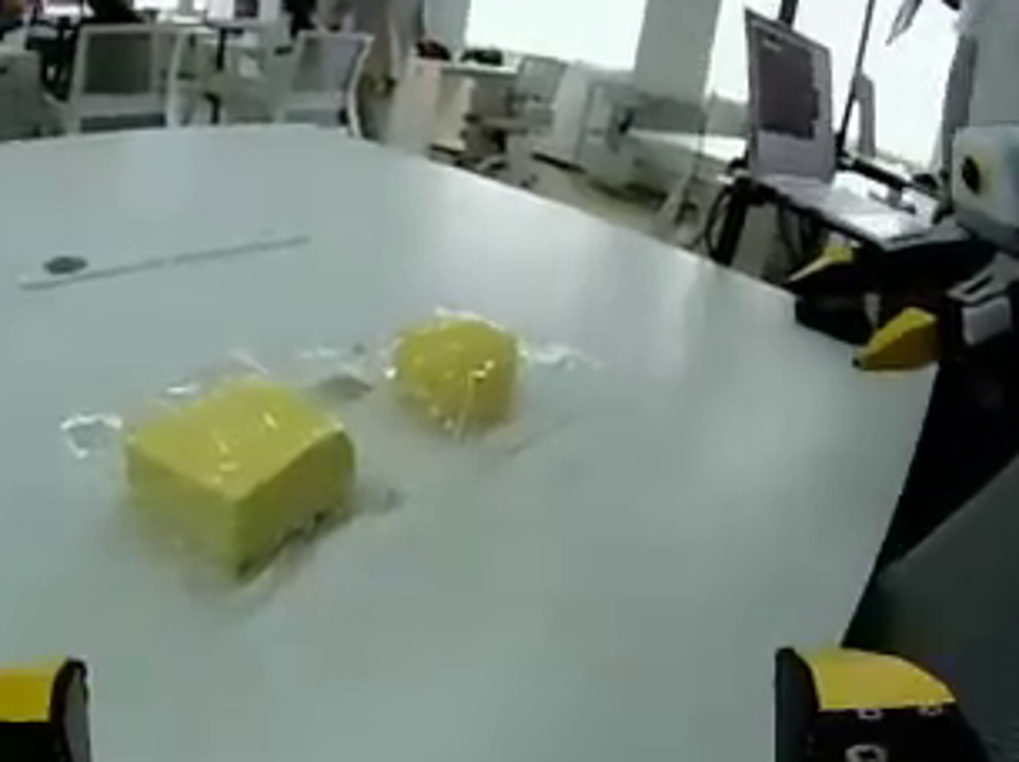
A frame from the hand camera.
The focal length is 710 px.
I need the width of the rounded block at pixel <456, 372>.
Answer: 0.078 m
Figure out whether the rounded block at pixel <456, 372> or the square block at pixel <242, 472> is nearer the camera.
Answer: The square block
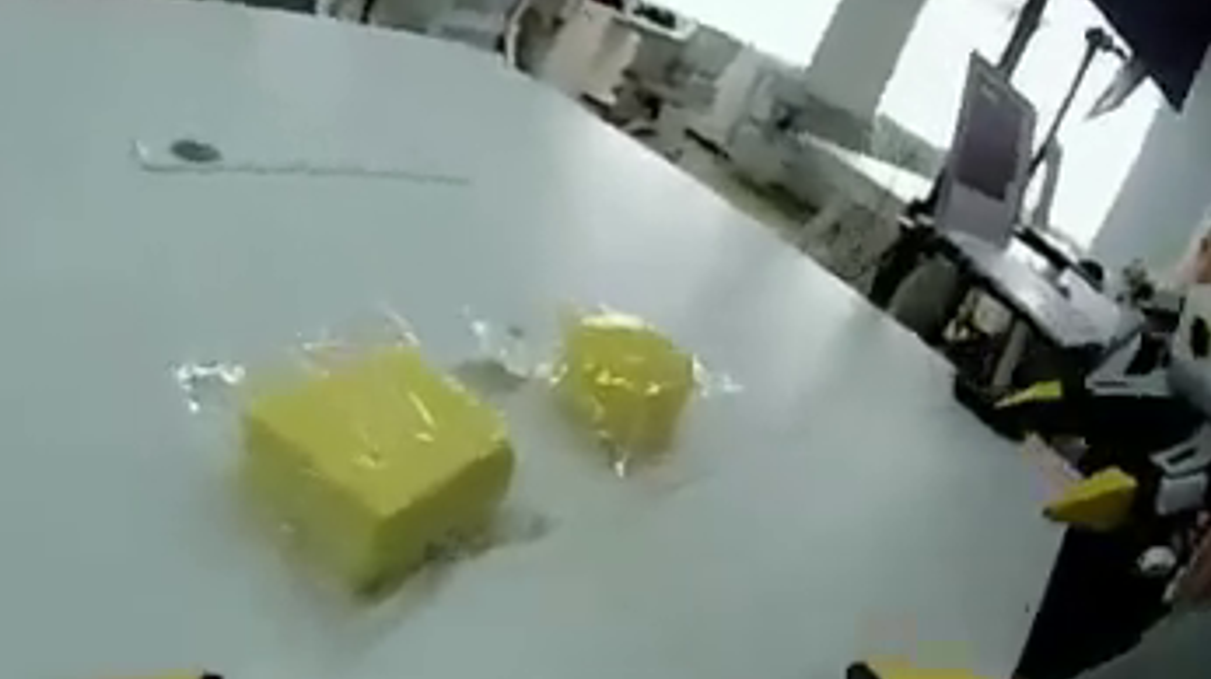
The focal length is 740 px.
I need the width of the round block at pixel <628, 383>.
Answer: 0.074 m
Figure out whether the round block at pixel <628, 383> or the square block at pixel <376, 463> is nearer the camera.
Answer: The square block
